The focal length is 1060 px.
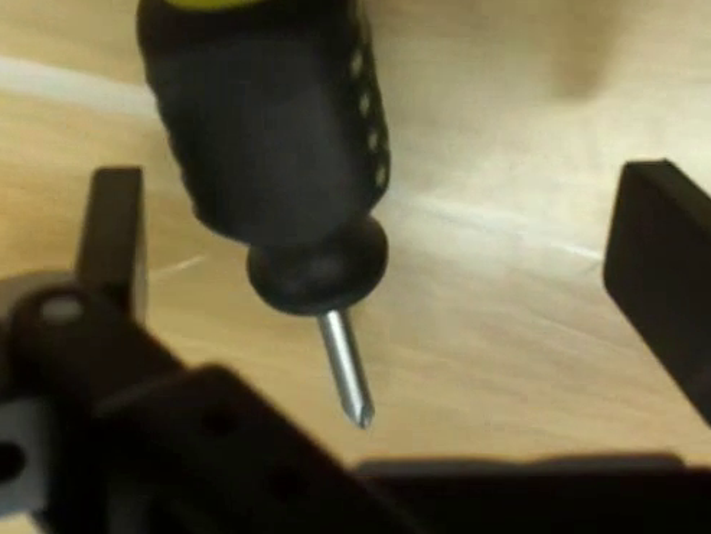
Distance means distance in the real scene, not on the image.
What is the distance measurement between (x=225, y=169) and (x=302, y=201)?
0.048 feet

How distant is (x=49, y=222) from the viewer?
0.725ft

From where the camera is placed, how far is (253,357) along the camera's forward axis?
0.821ft

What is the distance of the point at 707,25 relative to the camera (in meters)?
0.199

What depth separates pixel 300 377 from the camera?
256 millimetres

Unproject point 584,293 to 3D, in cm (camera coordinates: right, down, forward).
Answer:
(5.0, 0.5, 24.1)

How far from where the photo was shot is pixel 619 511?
95mm

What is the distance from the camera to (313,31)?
16.7cm

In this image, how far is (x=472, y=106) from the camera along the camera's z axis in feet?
0.688

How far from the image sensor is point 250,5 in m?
0.168

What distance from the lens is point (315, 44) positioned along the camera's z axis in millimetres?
168

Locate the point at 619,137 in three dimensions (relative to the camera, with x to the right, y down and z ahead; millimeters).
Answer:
(51, -26, 215)

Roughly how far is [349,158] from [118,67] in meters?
0.051

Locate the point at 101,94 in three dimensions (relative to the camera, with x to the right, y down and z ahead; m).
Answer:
(-0.050, -0.034, 0.202)
